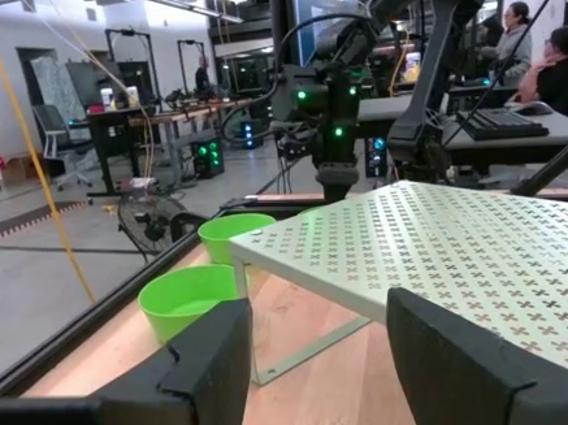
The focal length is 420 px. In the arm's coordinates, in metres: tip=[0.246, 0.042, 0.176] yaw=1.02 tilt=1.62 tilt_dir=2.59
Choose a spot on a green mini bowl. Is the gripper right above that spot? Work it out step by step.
Green mini bowl: pixel (185, 293)
Where the gripper would land: below the image
Error right in the image ≈ -0.131 m
Error up in the image ≈ 0.347 m
Image right, in the arm's axes = (cos(yaw), sin(yaw)) = (cos(1.02), sin(1.02)) = (0.523, 0.852)
Image up, in the arm's axes = (-sin(yaw), cos(yaw)) = (-0.852, 0.523)
Move = error right × image right + error up × image up = -0.131 × (0.523, 0.852) + 0.347 × (-0.852, 0.523) = (-0.364, 0.070) m
Goal = tip + move = (0.246, 0.042) + (-0.364, 0.070) = (-0.118, 0.112) m
Distance to move = √((-0.364)² + 0.070²) = 0.371 m
Lined up (within 0.02 m)? 0.371 ≥ 0.02, so no
